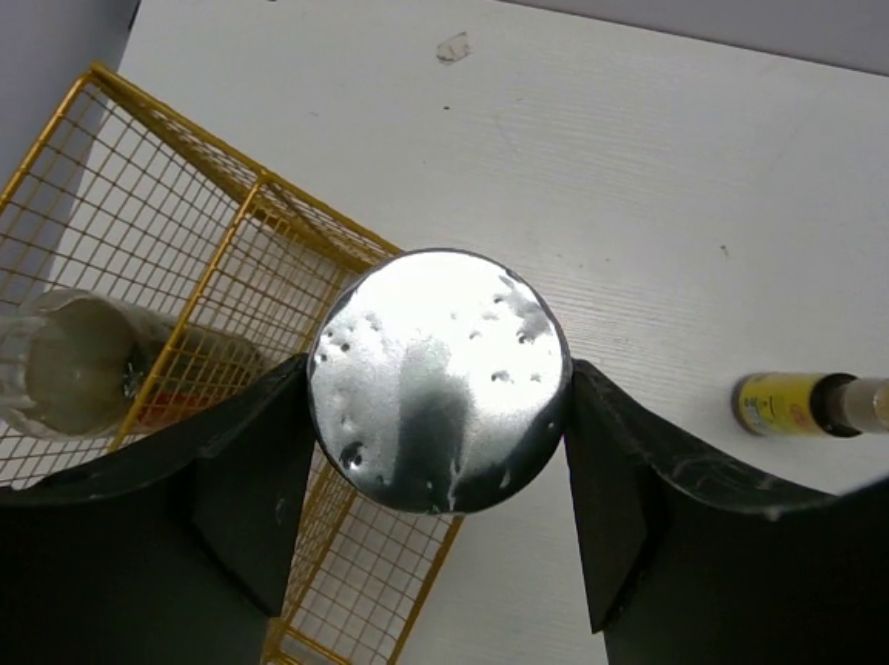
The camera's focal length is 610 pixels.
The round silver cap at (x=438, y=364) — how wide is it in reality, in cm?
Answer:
Maybe 5.5 cm.
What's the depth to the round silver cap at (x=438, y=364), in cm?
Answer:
Roughly 12.8 cm from the viewpoint.
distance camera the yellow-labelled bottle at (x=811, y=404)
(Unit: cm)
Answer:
It's about 34.1 cm away.
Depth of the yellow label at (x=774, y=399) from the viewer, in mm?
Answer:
379 mm, roughly.
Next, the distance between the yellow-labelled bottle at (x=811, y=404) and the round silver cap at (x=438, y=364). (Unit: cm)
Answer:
roughly 29.8 cm
